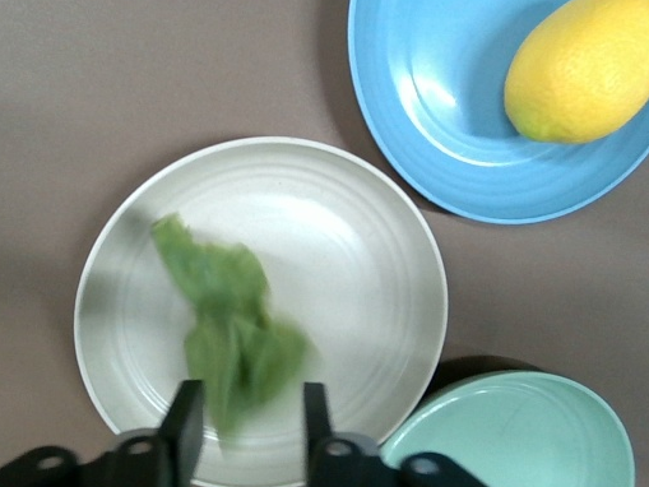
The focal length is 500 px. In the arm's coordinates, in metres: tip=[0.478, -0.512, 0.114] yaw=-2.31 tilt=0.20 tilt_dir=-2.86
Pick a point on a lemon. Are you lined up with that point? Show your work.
Lemon: pixel (592, 64)
Going straight down, the gripper lands at: (232, 328)
Offset right in the image ≈ 0.165 m
Offset up in the image ≈ 0.125 m
Image right, in the arm's axes = (cos(yaw), sin(yaw)) = (cos(-2.31), sin(-2.31)) = (-0.674, -0.739)
Image up, in the arm's axes = (-sin(yaw), cos(yaw)) = (0.739, -0.674)
Move = offset right × image right + offset up × image up = 0.165 × (-0.674, -0.739) + 0.125 × (0.739, -0.674) = (-0.019, -0.206) m
New position = tip + move = (0.478, -0.512) + (-0.019, -0.206) = (0.459, -0.718) m
Length of the move = √((-0.019)² + (-0.206)²) = 0.207 m
Lined up (within 0.02 m)? 0.207 ≥ 0.02, so no
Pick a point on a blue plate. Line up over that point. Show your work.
Blue plate: pixel (448, 0)
Going straight down, the gripper lands at: (232, 328)
Offset right in the image ≈ 0.121 m
Offset up in the image ≈ 0.164 m
Image right, in the arm's axes = (cos(yaw), sin(yaw)) = (cos(-2.31), sin(-2.31)) = (-0.674, -0.739)
Image up, in the arm's axes = (-sin(yaw), cos(yaw)) = (0.739, -0.674)
Move = offset right × image right + offset up × image up = 0.121 × (-0.674, -0.739) + 0.164 × (0.739, -0.674) = (0.040, -0.200) m
New position = tip + move = (0.478, -0.512) + (0.040, -0.200) = (0.518, -0.712) m
Length of the move = √(0.040² + (-0.200)²) = 0.204 m
Lined up before the move (within 0.02 m)? 0.204 ≥ 0.02, so no
